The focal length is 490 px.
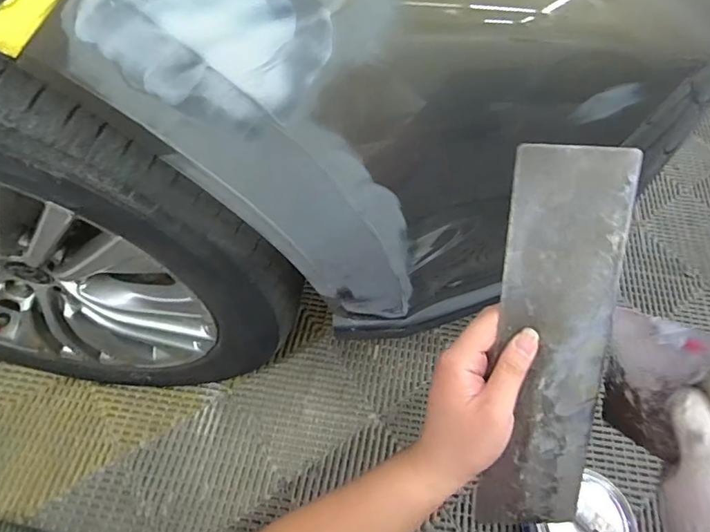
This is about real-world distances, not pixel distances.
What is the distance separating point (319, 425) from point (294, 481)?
98mm

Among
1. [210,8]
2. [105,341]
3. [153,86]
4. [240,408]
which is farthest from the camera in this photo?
[240,408]

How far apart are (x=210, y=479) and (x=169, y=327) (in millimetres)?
291

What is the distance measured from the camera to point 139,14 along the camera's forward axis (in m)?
0.295

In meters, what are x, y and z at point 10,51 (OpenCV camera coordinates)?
(-0.214, -0.135, 0.323)

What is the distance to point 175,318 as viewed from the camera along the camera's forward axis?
0.695 metres

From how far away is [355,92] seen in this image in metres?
0.345

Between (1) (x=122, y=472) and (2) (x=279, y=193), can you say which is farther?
(1) (x=122, y=472)

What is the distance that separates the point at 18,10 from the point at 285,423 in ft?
2.416

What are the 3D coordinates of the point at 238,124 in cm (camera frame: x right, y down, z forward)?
(-8.0, -9.9, 35.0)

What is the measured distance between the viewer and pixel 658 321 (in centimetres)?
31.4

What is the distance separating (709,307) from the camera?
98.6cm

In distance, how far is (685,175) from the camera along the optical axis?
1.191 m

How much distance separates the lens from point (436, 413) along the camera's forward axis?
0.363m

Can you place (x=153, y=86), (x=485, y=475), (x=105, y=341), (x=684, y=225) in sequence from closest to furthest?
(x=153, y=86) → (x=485, y=475) → (x=105, y=341) → (x=684, y=225)

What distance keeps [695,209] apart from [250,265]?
1.101 metres

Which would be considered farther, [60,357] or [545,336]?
[60,357]

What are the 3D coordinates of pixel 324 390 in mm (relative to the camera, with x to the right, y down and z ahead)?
(-54, 234, 934)

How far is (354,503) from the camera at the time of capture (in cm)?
37.5

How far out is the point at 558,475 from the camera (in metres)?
0.392

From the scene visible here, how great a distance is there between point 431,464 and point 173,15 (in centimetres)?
34.2

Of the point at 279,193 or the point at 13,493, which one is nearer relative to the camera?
the point at 279,193

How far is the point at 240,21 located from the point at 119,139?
0.207m
